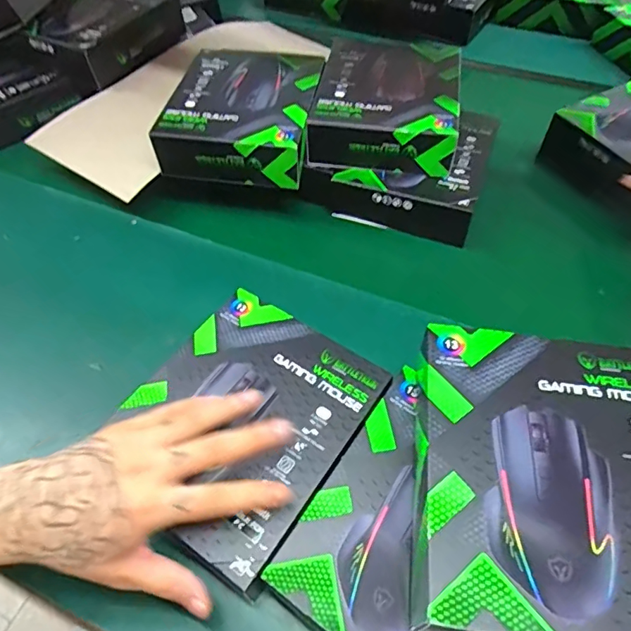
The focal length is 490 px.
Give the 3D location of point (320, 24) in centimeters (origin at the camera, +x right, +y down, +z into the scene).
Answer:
(0.8, -52.8, 88.1)

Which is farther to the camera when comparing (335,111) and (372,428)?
(335,111)

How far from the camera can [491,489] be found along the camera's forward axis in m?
0.28

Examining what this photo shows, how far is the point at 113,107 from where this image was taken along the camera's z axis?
646mm

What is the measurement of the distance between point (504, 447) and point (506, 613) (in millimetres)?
86

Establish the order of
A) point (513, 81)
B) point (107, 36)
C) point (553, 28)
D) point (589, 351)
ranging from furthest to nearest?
point (553, 28) → point (513, 81) → point (107, 36) → point (589, 351)

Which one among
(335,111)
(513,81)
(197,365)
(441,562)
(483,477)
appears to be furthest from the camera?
(513,81)

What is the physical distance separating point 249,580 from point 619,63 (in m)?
0.87

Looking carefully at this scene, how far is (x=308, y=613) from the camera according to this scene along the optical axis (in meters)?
0.29

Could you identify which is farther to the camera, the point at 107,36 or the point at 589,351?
the point at 107,36

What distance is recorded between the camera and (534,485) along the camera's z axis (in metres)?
0.28

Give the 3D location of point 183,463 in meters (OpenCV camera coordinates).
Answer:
(-0.081, 0.090, 0.297)

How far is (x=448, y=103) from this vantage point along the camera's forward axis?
52.3cm

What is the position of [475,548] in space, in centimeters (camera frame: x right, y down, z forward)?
(8.4, 12.3, 25.7)

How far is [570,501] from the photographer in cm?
27.3

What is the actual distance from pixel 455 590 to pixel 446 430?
0.284 feet

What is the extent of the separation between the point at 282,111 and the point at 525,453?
0.41 metres

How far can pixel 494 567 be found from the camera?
252mm

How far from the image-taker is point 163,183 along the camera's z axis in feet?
1.82

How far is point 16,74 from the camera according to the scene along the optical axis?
26.41 inches

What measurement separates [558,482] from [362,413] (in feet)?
0.44

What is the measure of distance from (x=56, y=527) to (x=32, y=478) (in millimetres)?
34

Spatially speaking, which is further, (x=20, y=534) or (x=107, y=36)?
(x=107, y=36)
